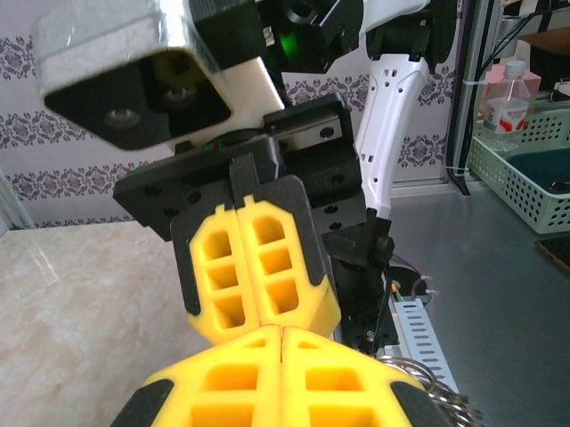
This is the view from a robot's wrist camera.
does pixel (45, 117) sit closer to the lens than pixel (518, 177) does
No.
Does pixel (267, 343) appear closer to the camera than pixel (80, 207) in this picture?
Yes.
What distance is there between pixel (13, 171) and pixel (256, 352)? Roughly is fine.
Approximately 94 cm.
